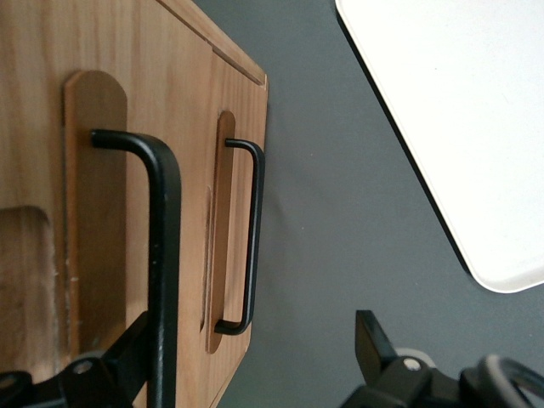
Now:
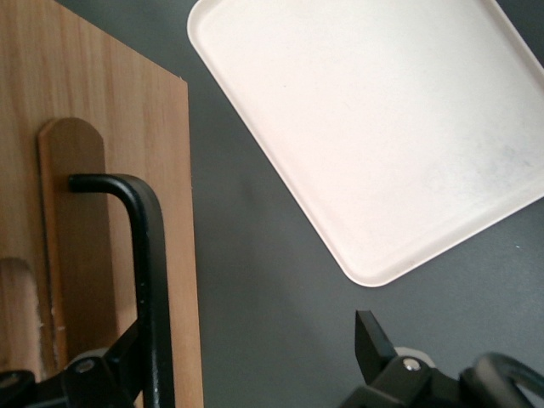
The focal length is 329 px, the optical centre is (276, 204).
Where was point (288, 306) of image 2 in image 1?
[397, 302]
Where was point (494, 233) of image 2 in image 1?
out of view
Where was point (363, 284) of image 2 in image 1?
[489, 288]
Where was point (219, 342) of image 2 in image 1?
[313, 331]
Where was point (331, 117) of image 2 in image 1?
[483, 105]
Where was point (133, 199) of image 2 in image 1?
moved
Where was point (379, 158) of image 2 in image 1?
[532, 156]
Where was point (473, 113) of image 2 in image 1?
out of view
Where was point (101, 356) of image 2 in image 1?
on the gripper
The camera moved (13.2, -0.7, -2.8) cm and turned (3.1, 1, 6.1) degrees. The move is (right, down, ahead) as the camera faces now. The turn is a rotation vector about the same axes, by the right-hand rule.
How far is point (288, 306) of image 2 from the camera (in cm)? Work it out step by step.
In image 1: (397, 302)
Lens distortion: small
With the camera's turn undone = (397, 302) rotated by (-3.1, -1, -6.1) degrees = (403, 308)
Disparity in x = 403 - 288 = 115 px
Pixels from centre = 403 - 276 = 127 px
Depth = (focal length · move right - pixels from centre · move ahead) / disparity = (329 · 13.2 - 127 · (-2.8)) / 115 = (4342.8 - (-355.6)) / 115 = 4698.4 / 115 = 40.9 cm
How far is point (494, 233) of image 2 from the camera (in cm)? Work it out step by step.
In image 1: out of view, so can't triangulate
Estimated depth ≈ 34.6 cm
